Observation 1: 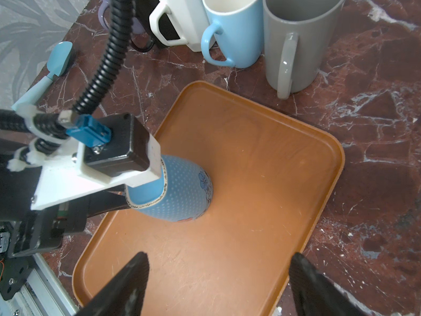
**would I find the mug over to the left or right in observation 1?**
right

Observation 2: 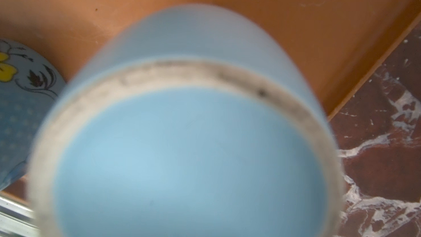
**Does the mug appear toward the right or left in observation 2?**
left

